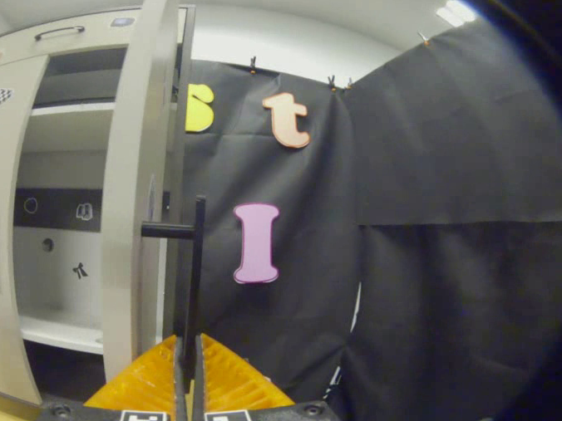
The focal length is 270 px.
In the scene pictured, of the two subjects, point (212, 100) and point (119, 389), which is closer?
point (119, 389)

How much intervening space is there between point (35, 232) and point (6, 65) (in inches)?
20.53

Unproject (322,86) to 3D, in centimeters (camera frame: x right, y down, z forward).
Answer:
(22.7, -59.0, 103.2)

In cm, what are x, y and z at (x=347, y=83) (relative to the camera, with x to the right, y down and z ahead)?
(36.0, -65.0, 108.7)

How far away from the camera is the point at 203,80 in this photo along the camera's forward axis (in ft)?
2.666

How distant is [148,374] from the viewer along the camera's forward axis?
8.2cm

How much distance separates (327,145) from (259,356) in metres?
0.913

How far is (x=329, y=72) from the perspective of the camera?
106.4 cm

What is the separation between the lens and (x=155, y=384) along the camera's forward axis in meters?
0.076

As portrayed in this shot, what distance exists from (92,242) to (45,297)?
0.250 m

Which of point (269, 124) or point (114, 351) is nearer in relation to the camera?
point (114, 351)

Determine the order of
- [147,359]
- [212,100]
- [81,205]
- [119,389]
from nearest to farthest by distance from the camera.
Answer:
[119,389], [147,359], [81,205], [212,100]

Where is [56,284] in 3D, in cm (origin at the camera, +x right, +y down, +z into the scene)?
(-59.1, 22.5, 49.9)

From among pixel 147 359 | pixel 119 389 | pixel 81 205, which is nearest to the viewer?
pixel 119 389

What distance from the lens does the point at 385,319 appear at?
0.881 m

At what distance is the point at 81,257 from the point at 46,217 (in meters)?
0.164

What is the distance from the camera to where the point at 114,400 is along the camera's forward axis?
0.189 feet

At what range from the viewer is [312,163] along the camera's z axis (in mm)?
939

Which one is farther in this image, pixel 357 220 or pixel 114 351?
pixel 357 220

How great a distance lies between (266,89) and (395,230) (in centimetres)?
74.8

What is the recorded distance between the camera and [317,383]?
0.919 meters

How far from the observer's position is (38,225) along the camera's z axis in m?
0.490

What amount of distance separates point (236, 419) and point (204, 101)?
36.39 inches
